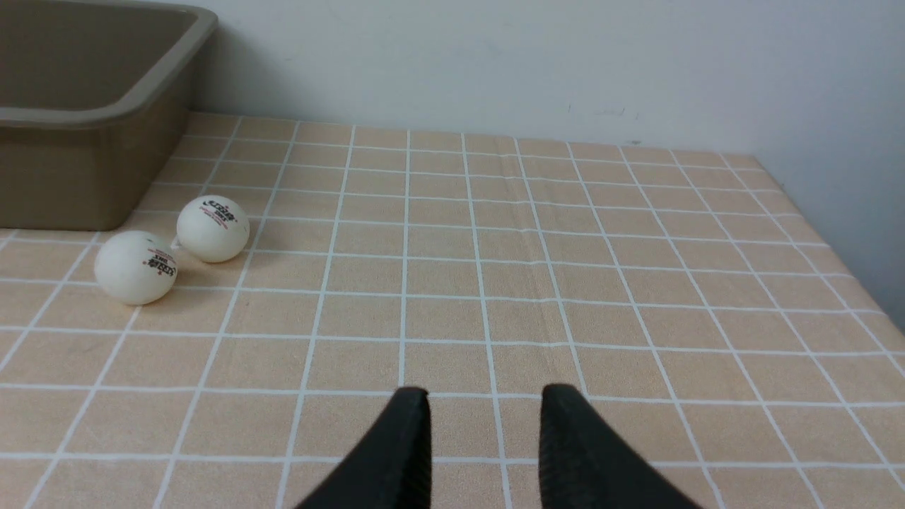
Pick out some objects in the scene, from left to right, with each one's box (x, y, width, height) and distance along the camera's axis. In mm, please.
brown plastic bin: [0, 0, 217, 230], 531 mm
white ball: [94, 230, 83, 75], 335 mm
white ball: [177, 195, 73, 68], 371 mm

